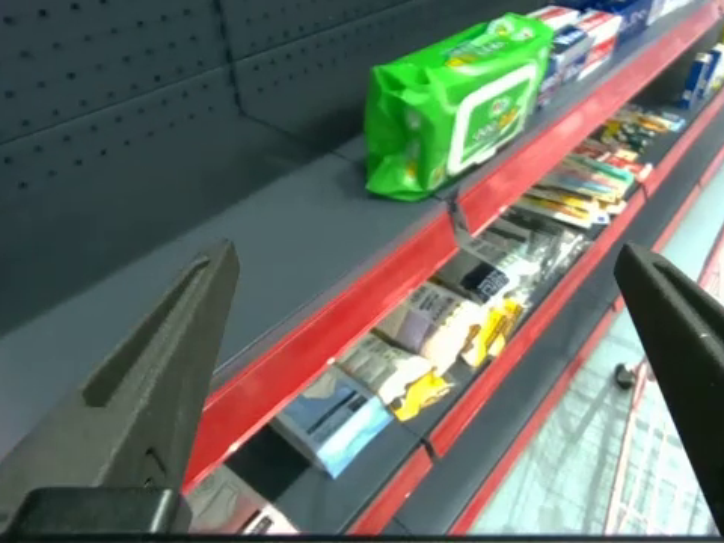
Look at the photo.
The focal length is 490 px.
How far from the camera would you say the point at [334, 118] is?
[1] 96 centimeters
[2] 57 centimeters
2

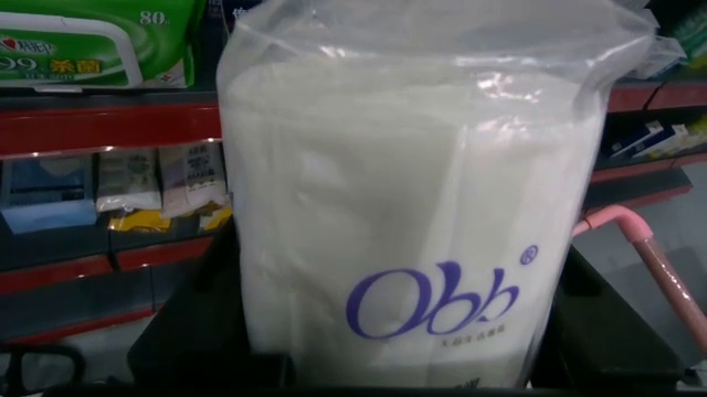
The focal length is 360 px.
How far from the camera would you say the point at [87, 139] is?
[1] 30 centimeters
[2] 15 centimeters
1

